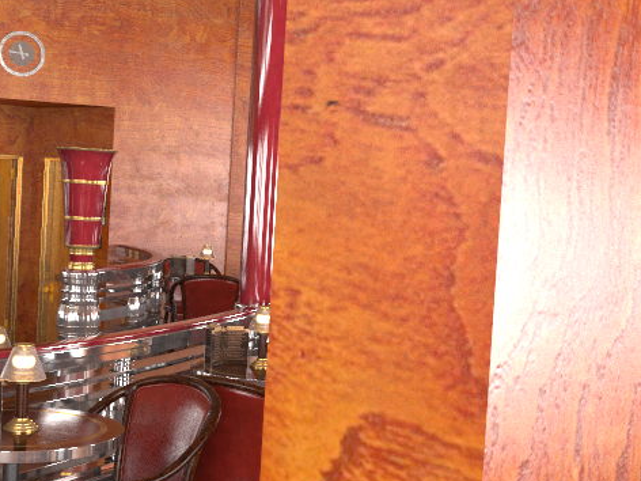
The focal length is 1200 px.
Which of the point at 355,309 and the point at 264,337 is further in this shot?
the point at 264,337

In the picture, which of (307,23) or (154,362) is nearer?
(307,23)

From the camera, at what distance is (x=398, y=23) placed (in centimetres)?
112

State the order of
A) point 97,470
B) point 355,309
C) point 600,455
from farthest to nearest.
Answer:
point 97,470
point 600,455
point 355,309

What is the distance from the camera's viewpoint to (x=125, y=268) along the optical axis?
26.6 feet

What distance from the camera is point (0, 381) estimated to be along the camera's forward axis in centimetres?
357

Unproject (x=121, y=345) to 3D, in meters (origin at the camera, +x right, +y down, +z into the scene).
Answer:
(-0.75, 0.40, 4.56)

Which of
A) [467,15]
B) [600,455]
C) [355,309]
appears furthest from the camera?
[600,455]

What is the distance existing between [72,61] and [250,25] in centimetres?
166

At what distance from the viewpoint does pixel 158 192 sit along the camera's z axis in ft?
35.1

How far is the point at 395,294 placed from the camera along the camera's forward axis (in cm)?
112

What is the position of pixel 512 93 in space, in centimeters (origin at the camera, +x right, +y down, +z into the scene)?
(17, -13, 105)

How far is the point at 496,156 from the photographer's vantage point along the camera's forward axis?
41.3 inches

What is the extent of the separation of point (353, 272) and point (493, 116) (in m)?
0.21

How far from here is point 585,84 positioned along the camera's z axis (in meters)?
1.15

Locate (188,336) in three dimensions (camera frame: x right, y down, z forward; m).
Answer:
(-0.55, 0.40, 5.04)

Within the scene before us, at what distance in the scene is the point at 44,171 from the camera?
1131 cm

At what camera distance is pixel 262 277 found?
615 cm

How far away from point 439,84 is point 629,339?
0.38 metres

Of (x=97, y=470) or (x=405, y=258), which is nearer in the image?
(x=405, y=258)

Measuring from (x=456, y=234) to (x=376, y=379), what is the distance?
0.16 m

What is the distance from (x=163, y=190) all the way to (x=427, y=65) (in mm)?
9750

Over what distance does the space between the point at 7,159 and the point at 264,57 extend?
6.07m
